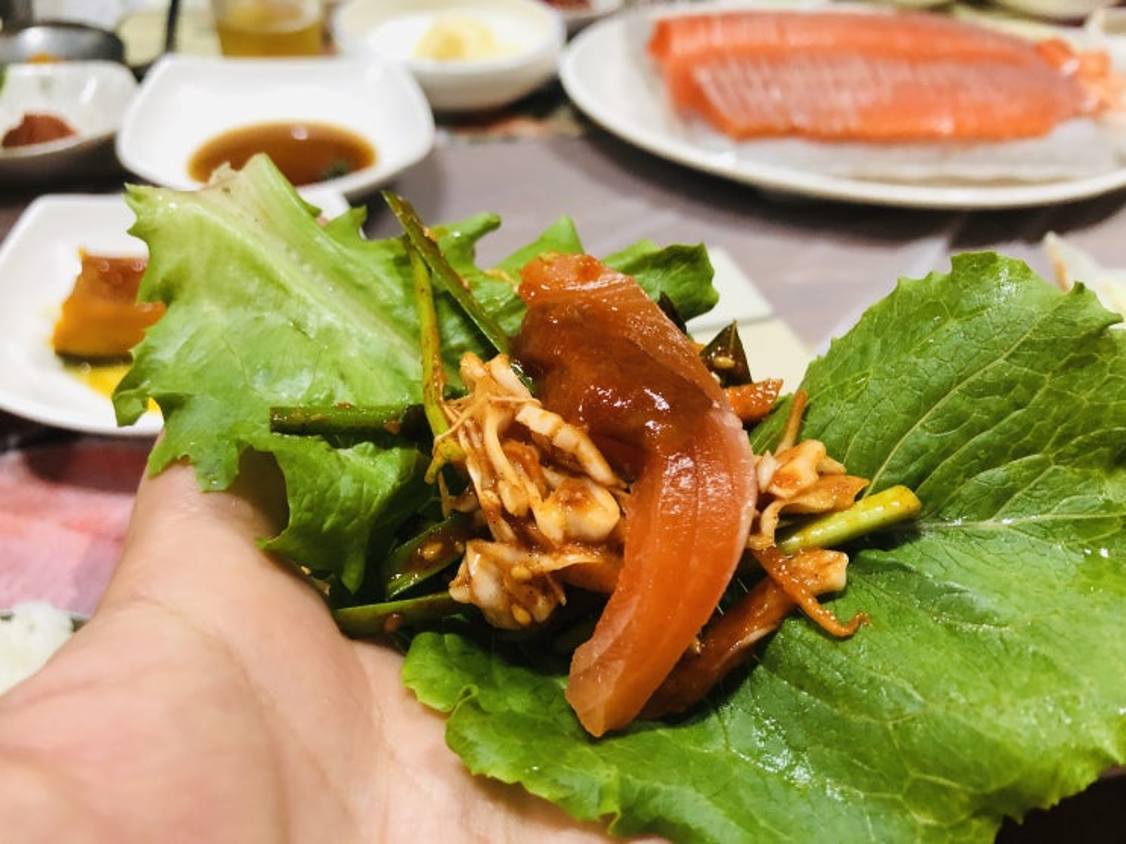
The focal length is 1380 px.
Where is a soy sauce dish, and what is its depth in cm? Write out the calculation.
Position in the image: (278, 121)
Opposite edges: (126, 121), (432, 121)
Size in the image = 432 - 126 = 306 px
Real size ~ 10.8 cm
Depth = focal length * real size / size in the image = 1380 * 10.8 / 306 = 48.7 cm
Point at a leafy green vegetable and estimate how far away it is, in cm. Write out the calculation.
Position in the image: (314, 347)
Opposite edges: (137, 361), (714, 297)
Size in the image = sqrt((714 - 137)**2 + (361 - 297)**2) = 581 px
Real size ~ 12.9 cm
Depth = focal length * real size / size in the image = 1380 * 12.9 / 581 = 30.6 cm
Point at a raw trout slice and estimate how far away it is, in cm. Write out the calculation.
Position in the image: (659, 459)
Opposite edges: (600, 264), (664, 678)
Size in the image = sqrt((664 - 600)**2 + (678 - 264)**2) = 419 px
Real size ~ 8.6 cm
Depth = focal length * real size / size in the image = 1380 * 8.6 / 419 = 28.3 cm
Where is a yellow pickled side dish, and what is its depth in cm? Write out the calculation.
Position in the image: (461, 41)
Opposite edges: (420, 40), (519, 47)
Size in the image = sqrt((519 - 420)**2 + (47 - 40)**2) = 99 px
Real size ~ 3.8 cm
Depth = focal length * real size / size in the image = 1380 * 3.8 / 99 = 53.0 cm
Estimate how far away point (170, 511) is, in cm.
29.2
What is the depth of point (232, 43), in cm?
54.0
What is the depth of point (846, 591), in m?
0.289
